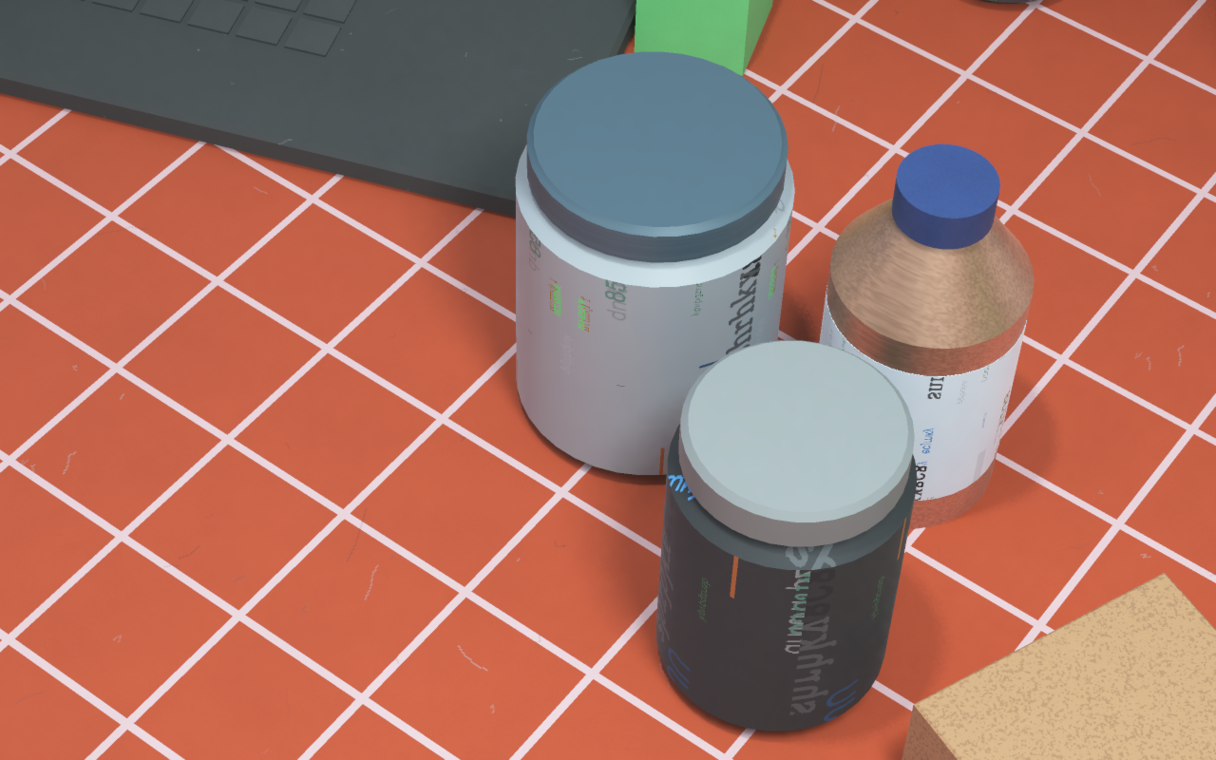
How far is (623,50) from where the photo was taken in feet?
3.14

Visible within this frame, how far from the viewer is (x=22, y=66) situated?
933 mm

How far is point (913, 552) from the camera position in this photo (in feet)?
2.68

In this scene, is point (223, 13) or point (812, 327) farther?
point (223, 13)

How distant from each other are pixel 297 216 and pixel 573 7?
5.41 inches

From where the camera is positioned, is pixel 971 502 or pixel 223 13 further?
pixel 223 13

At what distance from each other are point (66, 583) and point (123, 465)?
0.05m

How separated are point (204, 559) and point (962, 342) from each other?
246 millimetres

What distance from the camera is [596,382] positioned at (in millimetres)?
797

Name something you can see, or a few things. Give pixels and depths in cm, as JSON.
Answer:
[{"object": "jar", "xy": [644, 248], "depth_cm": 75.1}]

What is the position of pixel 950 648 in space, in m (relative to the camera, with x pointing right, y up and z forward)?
(0.105, -0.083, 0.794)

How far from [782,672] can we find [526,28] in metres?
0.31

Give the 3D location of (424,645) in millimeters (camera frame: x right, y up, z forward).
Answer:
(-56, -81, 790)

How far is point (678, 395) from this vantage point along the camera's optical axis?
31.42 inches

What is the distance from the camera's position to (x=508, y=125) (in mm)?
919

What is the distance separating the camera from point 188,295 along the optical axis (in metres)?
0.88

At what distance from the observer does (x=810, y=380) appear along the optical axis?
2.367 feet

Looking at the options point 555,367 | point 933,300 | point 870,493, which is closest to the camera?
point 870,493
